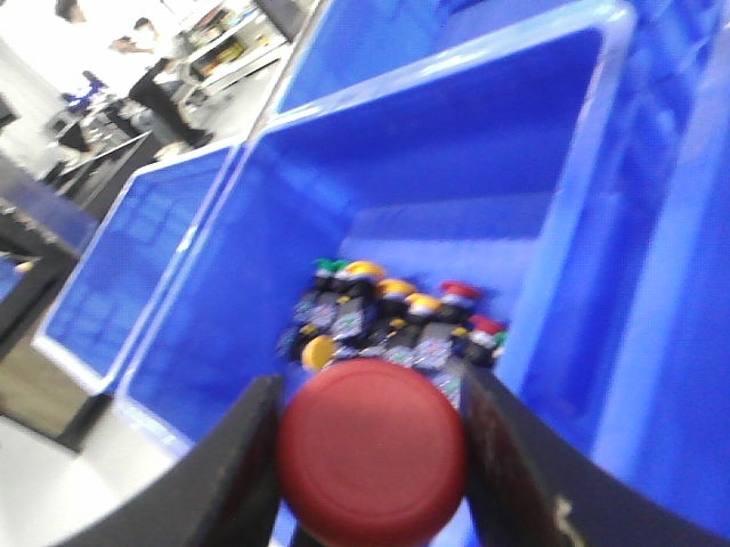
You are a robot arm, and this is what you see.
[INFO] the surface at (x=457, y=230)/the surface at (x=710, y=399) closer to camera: surface at (x=710, y=399)
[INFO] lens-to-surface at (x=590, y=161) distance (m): 0.272
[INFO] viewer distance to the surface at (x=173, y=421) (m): 0.559
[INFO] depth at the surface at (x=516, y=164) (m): 0.475
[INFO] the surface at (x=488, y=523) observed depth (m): 0.095
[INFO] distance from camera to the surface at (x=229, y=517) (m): 0.073
